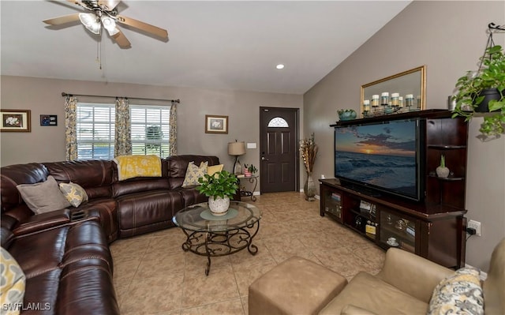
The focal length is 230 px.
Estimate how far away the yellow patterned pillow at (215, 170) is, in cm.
419.5
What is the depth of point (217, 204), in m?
2.477
